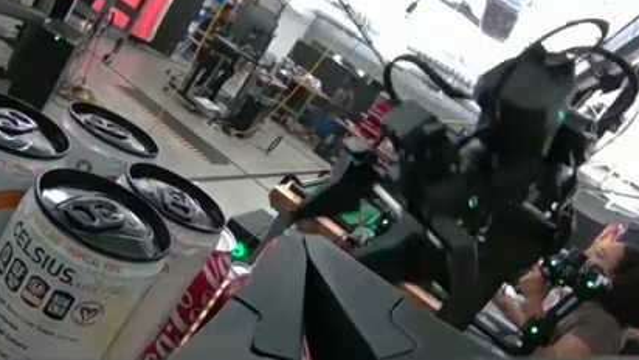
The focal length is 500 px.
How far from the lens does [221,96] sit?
5.526 metres

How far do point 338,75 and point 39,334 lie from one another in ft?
17.786

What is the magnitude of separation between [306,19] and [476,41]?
175.3 centimetres

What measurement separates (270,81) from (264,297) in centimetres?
554.3

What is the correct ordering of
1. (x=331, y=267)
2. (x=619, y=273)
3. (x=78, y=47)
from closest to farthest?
(x=331, y=267)
(x=619, y=273)
(x=78, y=47)

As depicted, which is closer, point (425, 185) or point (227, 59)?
point (425, 185)

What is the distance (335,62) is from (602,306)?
13.417ft

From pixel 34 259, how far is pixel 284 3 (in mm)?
5514

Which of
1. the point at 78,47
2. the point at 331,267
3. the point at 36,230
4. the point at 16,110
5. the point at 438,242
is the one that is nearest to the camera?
the point at 331,267

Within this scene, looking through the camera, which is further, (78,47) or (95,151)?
(78,47)

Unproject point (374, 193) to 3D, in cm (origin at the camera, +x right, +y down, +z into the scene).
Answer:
(5.1, 1.2, 48.7)

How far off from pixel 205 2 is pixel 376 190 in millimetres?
5412

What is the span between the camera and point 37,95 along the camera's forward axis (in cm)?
313.8

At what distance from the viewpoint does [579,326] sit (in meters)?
1.731

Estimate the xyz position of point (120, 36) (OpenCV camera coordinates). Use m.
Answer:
(-2.278, -1.644, 5.490)

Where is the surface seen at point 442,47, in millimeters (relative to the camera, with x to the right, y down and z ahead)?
(1248, -1364, 5313)

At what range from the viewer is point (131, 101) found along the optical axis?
451.4cm

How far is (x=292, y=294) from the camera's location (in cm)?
7.6

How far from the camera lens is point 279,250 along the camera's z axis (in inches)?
3.73

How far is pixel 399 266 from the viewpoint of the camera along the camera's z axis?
1.304ft

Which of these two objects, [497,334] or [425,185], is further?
[497,334]

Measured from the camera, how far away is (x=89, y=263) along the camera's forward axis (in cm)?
15.1

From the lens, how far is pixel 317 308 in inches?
3.42
